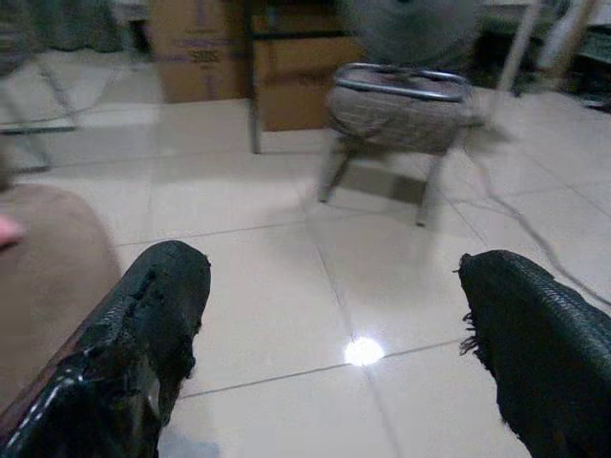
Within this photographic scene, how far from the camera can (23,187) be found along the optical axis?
0.88 meters

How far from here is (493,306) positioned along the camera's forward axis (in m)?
0.08

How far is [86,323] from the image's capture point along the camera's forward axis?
0.234 ft

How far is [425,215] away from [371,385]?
0.60 metres

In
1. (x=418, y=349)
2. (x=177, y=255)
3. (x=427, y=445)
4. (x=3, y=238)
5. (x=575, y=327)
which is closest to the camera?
(x=575, y=327)

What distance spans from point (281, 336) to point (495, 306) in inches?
37.06

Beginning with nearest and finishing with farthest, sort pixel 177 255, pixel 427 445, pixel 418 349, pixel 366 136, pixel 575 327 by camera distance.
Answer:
1. pixel 575 327
2. pixel 177 255
3. pixel 427 445
4. pixel 418 349
5. pixel 366 136

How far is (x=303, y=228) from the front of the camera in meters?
1.28

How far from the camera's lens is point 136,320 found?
0.07m

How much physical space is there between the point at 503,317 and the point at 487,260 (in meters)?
0.02

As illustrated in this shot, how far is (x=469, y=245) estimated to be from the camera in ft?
4.02

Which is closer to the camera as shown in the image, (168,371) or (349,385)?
(168,371)

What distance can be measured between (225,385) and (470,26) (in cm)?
112.2

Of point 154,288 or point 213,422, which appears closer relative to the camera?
point 154,288

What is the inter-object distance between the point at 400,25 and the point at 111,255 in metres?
0.94

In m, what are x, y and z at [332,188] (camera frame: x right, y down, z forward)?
(0.101, -0.143, 1.452)

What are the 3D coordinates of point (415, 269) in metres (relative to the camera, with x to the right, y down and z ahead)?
(0.327, 0.128, 1.148)

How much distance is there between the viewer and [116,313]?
0.07 meters

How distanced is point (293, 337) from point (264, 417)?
20.2cm

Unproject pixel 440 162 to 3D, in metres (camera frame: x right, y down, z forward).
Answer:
(0.392, -0.186, 1.122)

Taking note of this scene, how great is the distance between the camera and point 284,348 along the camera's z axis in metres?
0.96

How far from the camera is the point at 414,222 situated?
1.31m

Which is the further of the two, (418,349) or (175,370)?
(418,349)
